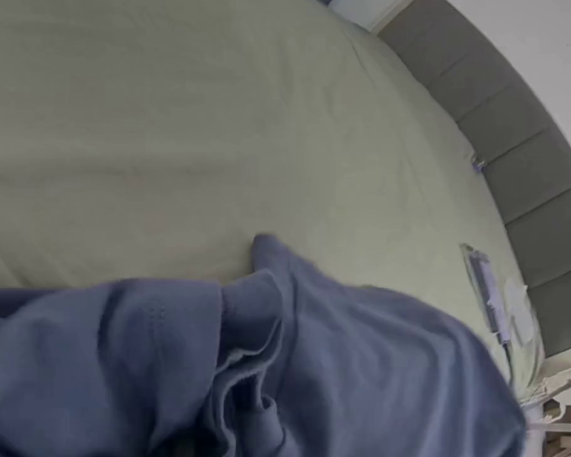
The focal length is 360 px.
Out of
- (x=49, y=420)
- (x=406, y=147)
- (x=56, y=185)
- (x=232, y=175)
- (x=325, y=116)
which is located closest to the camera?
(x=49, y=420)

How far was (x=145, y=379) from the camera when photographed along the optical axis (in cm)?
9.8

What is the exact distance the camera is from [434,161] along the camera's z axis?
0.675 meters

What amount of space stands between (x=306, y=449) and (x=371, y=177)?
0.298 m

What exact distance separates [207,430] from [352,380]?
0.100 meters

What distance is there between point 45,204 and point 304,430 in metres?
0.150

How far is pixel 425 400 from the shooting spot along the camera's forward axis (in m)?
0.209

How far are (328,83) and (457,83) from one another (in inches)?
30.02

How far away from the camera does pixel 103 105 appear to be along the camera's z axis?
166mm

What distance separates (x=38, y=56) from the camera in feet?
0.489

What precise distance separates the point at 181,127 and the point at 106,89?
0.049 metres

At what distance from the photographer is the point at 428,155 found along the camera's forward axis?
2.158 ft

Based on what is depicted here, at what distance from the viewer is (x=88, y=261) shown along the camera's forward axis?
0.126m

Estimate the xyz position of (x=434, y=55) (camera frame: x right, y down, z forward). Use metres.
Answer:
(0.502, -0.557, 1.037)

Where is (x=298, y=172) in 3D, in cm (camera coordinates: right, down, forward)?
(1.1, -4.3, 27.2)

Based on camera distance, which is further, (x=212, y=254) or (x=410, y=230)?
(x=410, y=230)

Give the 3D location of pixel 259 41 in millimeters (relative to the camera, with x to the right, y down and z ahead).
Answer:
(-17, -200, 354)

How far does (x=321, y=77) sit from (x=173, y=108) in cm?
27.8

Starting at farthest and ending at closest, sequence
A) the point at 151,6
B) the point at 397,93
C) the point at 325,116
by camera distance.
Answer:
the point at 397,93
the point at 325,116
the point at 151,6

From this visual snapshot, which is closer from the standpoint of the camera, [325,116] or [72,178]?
[72,178]

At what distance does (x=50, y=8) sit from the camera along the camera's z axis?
17.2 centimetres

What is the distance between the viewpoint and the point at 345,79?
0.502 metres
